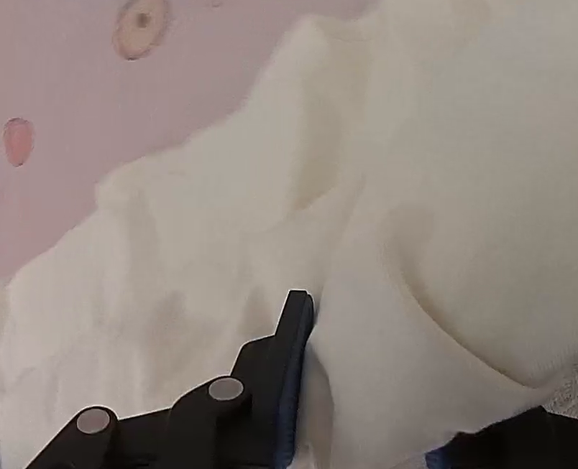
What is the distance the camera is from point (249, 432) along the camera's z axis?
7.4 cm

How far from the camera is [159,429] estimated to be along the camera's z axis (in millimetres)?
73

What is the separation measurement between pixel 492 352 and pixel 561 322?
12 mm

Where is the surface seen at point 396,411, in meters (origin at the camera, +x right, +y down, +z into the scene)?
(0.018, 0.032, 0.073)

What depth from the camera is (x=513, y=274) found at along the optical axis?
0.209ft

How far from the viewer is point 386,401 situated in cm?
7.4

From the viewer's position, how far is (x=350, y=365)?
0.08 m

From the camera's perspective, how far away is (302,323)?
0.315ft

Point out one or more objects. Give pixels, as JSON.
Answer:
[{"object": "cream garment", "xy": [544, 159]}]

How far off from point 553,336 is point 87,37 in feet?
1.59

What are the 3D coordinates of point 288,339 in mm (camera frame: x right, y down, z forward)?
(0, 22, 92)

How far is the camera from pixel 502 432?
0.209 ft

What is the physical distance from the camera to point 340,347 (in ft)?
0.28
